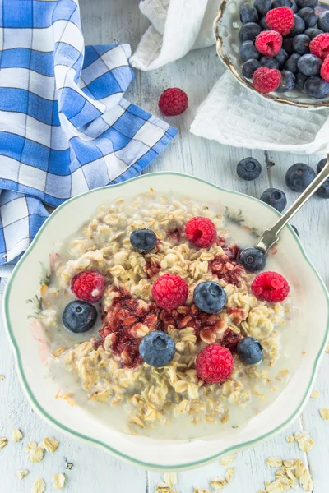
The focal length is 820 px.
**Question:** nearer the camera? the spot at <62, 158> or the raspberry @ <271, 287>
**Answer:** raspberry @ <271, 287>

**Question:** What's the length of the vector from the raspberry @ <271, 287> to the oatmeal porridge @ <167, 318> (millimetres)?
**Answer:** 56

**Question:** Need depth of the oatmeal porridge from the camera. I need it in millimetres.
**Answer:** 407

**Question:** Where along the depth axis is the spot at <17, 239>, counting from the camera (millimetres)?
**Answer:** 464

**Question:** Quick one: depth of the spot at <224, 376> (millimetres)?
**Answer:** 387

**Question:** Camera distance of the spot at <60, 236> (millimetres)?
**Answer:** 437

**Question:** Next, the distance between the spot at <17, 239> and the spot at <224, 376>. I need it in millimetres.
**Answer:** 151

